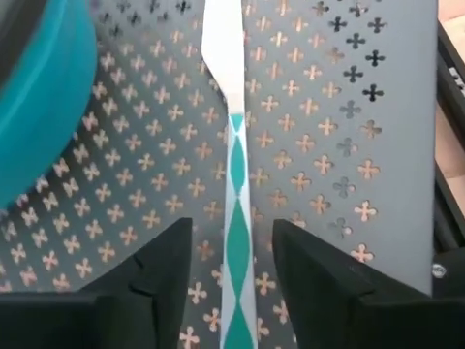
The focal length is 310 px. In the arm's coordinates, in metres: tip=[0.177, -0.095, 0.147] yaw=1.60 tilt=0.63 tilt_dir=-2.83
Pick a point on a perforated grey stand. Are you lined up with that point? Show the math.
Perforated grey stand: pixel (326, 145)
Going straight down, the gripper lands at: (242, 232)
Offset right in the image: about 0.034 m
Offset up in the image: about 0.034 m
Image right, in the arm's axes = (cos(yaw), sin(yaw)) = (cos(1.60), sin(1.60)) = (-0.029, 1.000)
Image up, in the arm's axes = (-sin(yaw), cos(yaw)) = (-1.000, -0.029)
Move = offset right * image right + offset up * image up = 0.034 * (-0.029, 1.000) + 0.034 * (-1.000, -0.029) = (-0.035, 0.033) m
Goal = tip + move = (0.177, -0.095) + (-0.035, 0.033) = (0.142, -0.062) m
Length of the move = sqrt((-0.035)^2 + 0.033^2) = 0.048 m
Lined up (within 0.02 m)? 0.048 >= 0.02, so no
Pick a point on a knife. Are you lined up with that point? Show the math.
Knife: pixel (232, 194)
Going straight down, the gripper lands at: (242, 232)
Offset right in the image: about -0.004 m
Offset up in the image: about 0.015 m
Image right, in the arm's axes = (cos(yaw), sin(yaw)) = (cos(1.60), sin(1.60)) = (-0.029, 1.000)
Image up, in the arm's axes = (-sin(yaw), cos(yaw)) = (-1.000, -0.029)
Move = offset right * image right + offset up * image up = -0.004 * (-0.029, 1.000) + 0.015 * (-1.000, -0.029) = (-0.015, -0.004) m
Goal = tip + move = (0.177, -0.095) + (-0.015, -0.004) = (0.162, -0.099) m
Length of the move = sqrt((-0.015)^2 + (-0.004)^2) = 0.016 m
Lined up (within 0.02 m)? 0.016 < 0.02, so yes
